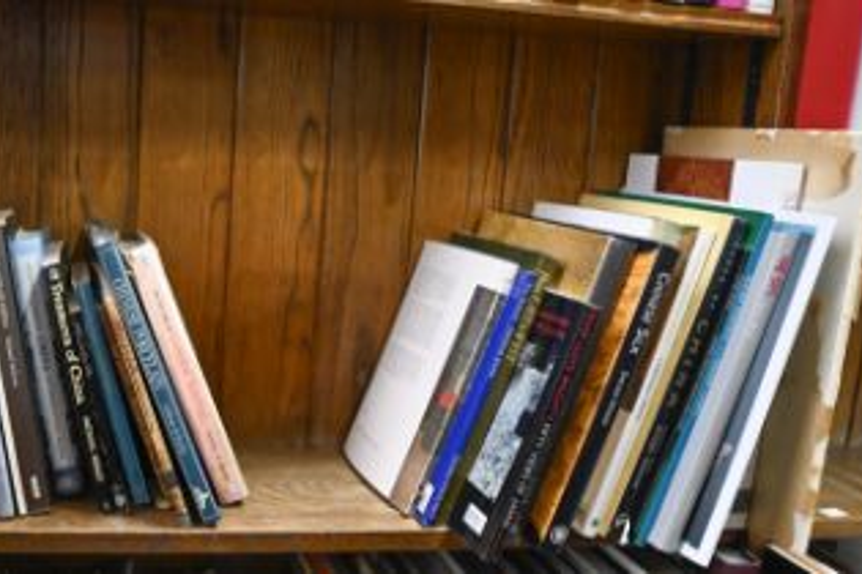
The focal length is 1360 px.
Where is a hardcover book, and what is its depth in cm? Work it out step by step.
Position in the image: (417, 359)
Endpoints: (365, 479), (466, 250)
Size in pixels = sqrt((466 - 365)^2 + (479 - 250)^2) = 250 px
True size: about 20.7 cm
Depth = focal length * true size / size in pixels = 1360 * 20.7 / 250 = 112.6 cm
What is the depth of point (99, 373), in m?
1.00
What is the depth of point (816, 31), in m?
1.08
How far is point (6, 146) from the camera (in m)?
1.14
